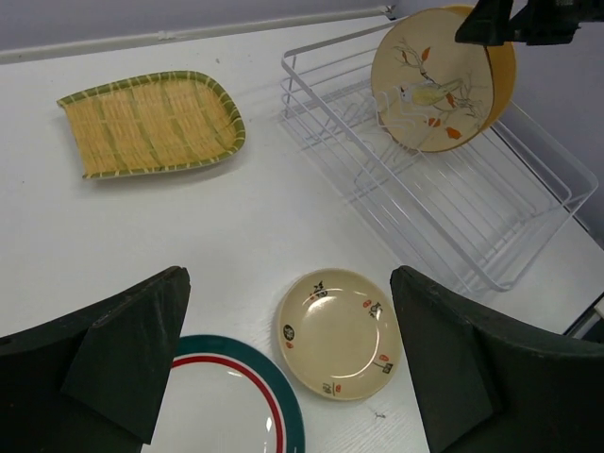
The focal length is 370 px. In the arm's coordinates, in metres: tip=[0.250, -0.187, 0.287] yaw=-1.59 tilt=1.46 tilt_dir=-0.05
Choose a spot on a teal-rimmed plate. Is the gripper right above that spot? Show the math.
Teal-rimmed plate: at (226, 406)
Going straight down, the gripper lands at: (231, 386)
Error right in the picture: about -0.003 m
Error up in the picture: about -0.019 m
Picture right, in the arm's axes = (cos(yaw), sin(yaw)) = (cos(-1.59), sin(-1.59)) = (-0.019, -1.000)
Picture up, in the arm's axes = (-sin(yaw), cos(yaw)) = (1.000, -0.019)
Move = error right * picture right + error up * picture up = -0.003 * (-0.019, -1.000) + (-0.019) * (1.000, -0.019) = (-0.019, 0.003) m
Target = tip + move = (0.250, -0.187) + (-0.019, 0.003) = (0.231, -0.184) m
Length of the move = sqrt((-0.019)^2 + 0.003^2) = 0.019 m
Lined up (within 0.02 m)? 0.019 < 0.02, so yes
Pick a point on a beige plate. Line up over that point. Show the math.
Beige plate: at (340, 333)
Going straight down, the gripper lands at: (231, 386)
Error right in the picture: about 0.120 m
Error up in the picture: about 0.063 m
Picture right, in the arm's axes = (cos(yaw), sin(yaw)) = (cos(-1.59), sin(-1.59)) = (-0.019, -1.000)
Picture up, in the arm's axes = (-sin(yaw), cos(yaw)) = (1.000, -0.019)
Move = error right * picture right + error up * picture up = 0.120 * (-0.019, -1.000) + 0.063 * (1.000, -0.019) = (0.061, -0.121) m
Target = tip + move = (0.250, -0.187) + (0.061, -0.121) = (0.311, -0.308) m
Length of the move = sqrt(0.061^2 + (-0.121)^2) = 0.136 m
Lined up before moving (within 0.02 m)? 0.136 >= 0.02, so no
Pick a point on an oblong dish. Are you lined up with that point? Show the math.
Oblong dish: at (151, 123)
Going straight down, the gripper lands at: (231, 386)
Error right in the picture: about -0.142 m
Error up in the picture: about 0.322 m
Picture right, in the arm's axes = (cos(yaw), sin(yaw)) = (cos(-1.59), sin(-1.59)) = (-0.019, -1.000)
Picture up, in the arm's axes = (-sin(yaw), cos(yaw)) = (1.000, -0.019)
Move = error right * picture right + error up * picture up = -0.142 * (-0.019, -1.000) + 0.322 * (1.000, -0.019) = (0.325, 0.136) m
Target = tip + move = (0.250, -0.187) + (0.325, 0.136) = (0.575, -0.051) m
Length of the move = sqrt(0.325^2 + 0.136^2) = 0.352 m
Lined up (within 0.02 m)? 0.352 >= 0.02, so no
